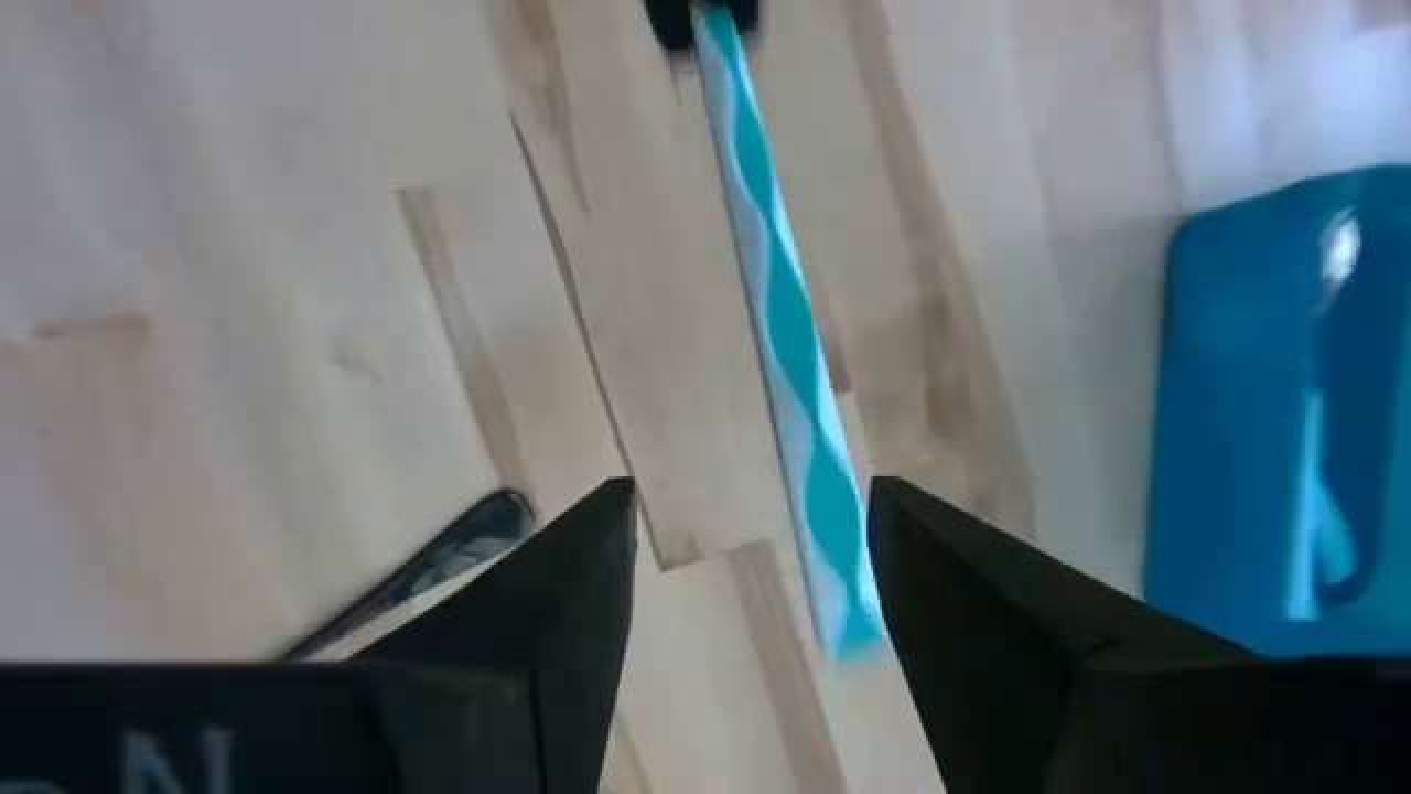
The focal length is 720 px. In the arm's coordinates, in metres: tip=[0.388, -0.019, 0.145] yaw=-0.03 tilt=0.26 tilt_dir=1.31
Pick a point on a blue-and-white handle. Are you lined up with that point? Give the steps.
Blue-and-white handle: pixel (825, 497)
Where the gripper would land: (706, 399)
Offset right in the picture ≈ 0.014 m
Offset up in the picture ≈ -0.003 m
Picture right, in the arm's axes = (cos(yaw), sin(yaw)) = (cos(-0.03), sin(-0.03)) = (1.000, -0.030)
Picture up, in the arm's axes = (-sin(yaw), cos(yaw)) = (0.030, 1.000)
Move = offset right * picture right + offset up * picture up = 0.014 * (1.000, -0.030) + (-0.003) * (0.030, 1.000) = (0.014, -0.003) m
New position = tip + move = (0.388, -0.019) + (0.014, -0.003) = (0.402, -0.022) m
Length of the move = sqrt(0.014^2 + (-0.003)^2) = 0.014 m
Lined up (within 0.02 m)? 0.014 < 0.02, so yes
